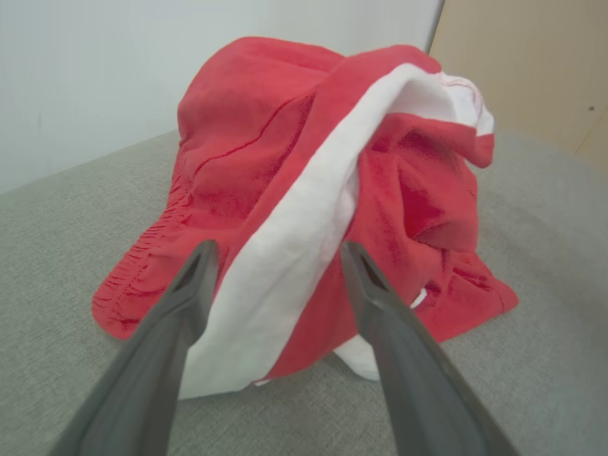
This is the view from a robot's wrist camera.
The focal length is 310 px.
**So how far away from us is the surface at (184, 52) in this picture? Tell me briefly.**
Looking through the camera, the surface at (184, 52) is about 0.487 metres away.

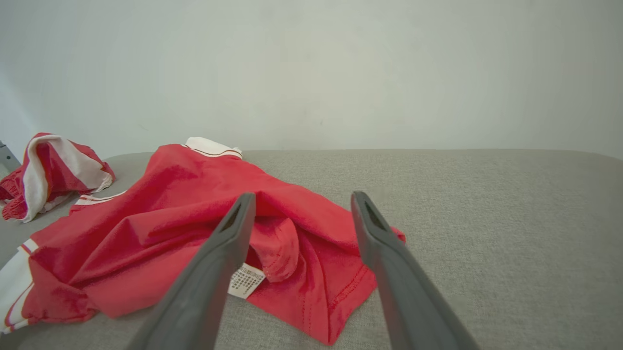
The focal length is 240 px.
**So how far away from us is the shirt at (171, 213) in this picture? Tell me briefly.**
Looking through the camera, the shirt at (171, 213) is about 0.209 metres away.

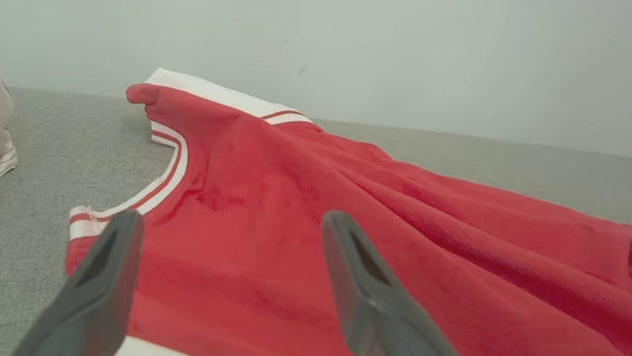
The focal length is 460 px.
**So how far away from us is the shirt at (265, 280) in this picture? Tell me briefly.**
Looking through the camera, the shirt at (265, 280) is about 0.218 metres away.

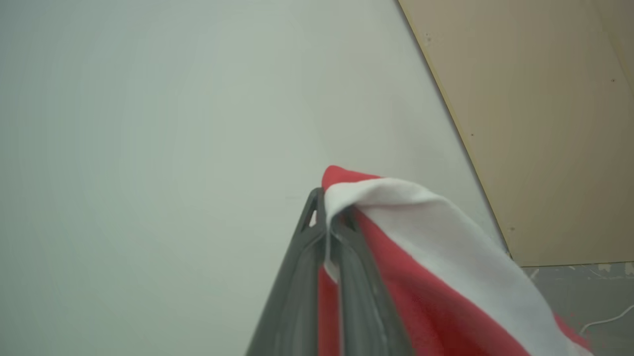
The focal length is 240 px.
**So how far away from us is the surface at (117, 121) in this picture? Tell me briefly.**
Looking through the camera, the surface at (117, 121) is about 0.361 metres away.

